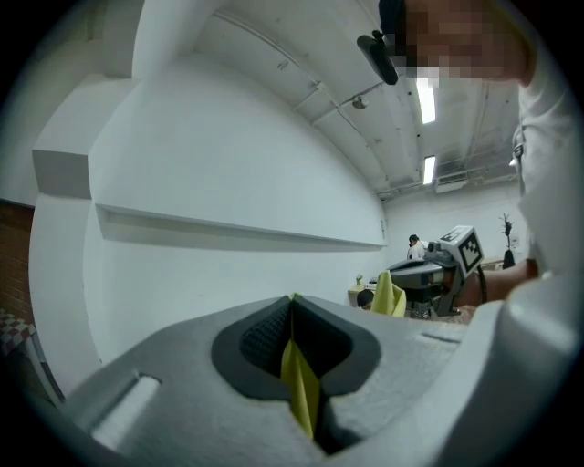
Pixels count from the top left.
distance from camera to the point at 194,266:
71.3 centimetres
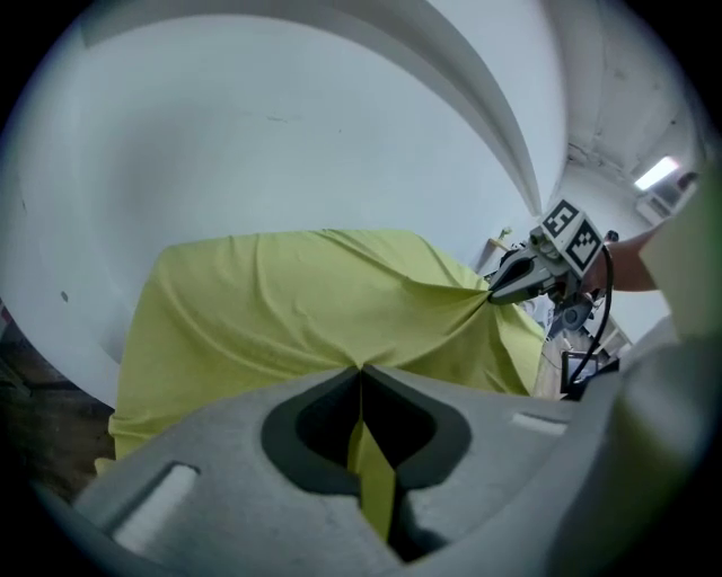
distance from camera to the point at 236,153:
30.0 centimetres
